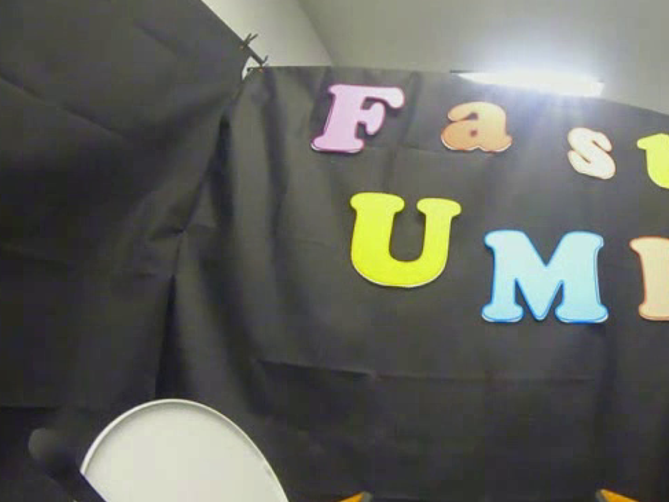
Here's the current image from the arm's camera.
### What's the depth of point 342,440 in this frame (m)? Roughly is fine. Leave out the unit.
1.09

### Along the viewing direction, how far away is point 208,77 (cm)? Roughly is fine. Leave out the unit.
156

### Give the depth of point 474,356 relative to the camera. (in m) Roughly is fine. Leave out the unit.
1.13

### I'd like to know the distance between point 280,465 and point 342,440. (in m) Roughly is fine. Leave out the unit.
0.19

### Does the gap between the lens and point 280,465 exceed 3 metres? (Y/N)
N

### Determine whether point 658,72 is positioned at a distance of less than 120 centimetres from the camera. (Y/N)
N

